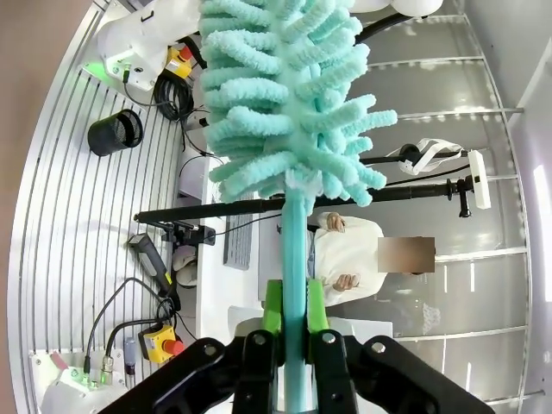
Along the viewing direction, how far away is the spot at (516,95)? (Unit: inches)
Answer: 80.7
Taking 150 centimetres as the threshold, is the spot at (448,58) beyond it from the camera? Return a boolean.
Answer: true
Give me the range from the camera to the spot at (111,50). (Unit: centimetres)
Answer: 57.0
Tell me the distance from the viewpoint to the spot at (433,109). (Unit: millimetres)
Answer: 2546
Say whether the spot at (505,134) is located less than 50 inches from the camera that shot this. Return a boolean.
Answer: false
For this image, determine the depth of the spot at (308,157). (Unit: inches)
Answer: 4.2
